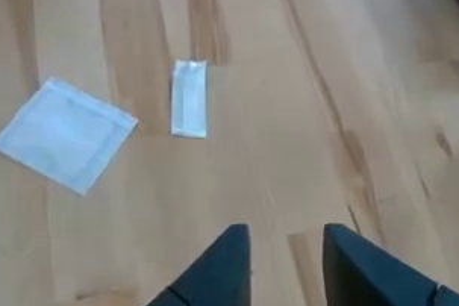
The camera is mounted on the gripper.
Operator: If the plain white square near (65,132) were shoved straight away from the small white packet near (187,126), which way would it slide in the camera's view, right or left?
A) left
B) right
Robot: A)
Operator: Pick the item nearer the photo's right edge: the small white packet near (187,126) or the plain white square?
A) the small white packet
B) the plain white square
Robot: A)
